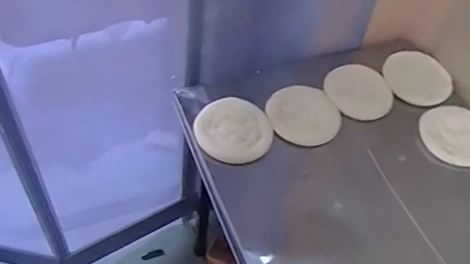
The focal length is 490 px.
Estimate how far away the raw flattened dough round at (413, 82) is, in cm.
111.7
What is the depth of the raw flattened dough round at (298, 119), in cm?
103.2
